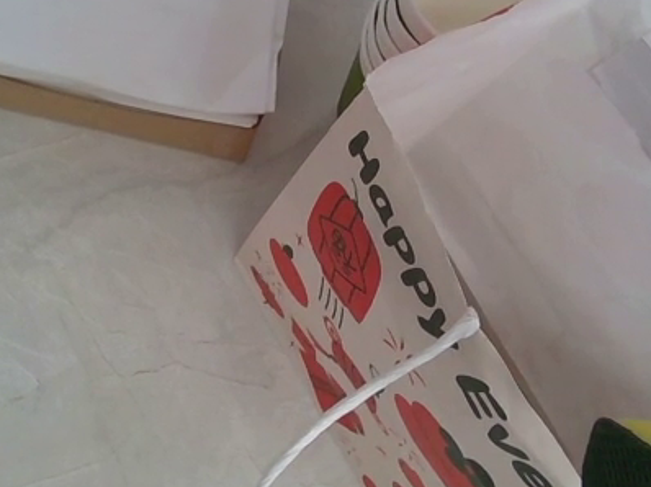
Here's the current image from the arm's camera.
**Question:** For this photo, is point (59, 440) or point (287, 40) closer to the camera?
**Answer:** point (59, 440)

**Question:** What's the depth to point (241, 411)? No need to be exact. Don't use digits.
**Answer:** forty centimetres

**Question:** Is point (341, 182) in excess of 39 centimetres from the lens? Reply YES or NO.
**Answer:** NO

**Question:** Is point (434, 17) more in the foreground than point (295, 56)? Reply YES or NO.
**Answer:** YES

**Question:** Please report the distance between the lens and point (332, 105). No need to be exact. Don't use digits.
**Answer:** forty-six centimetres

**Question:** Point (341, 182) is how far from point (332, 105)? No need to be exact. Don't use digits.
**Answer:** twenty-six centimetres

**Question:** what is distance between point (59, 440) and point (295, 56)
No need to be exact. Don't use digits.
**Answer:** thirty centimetres

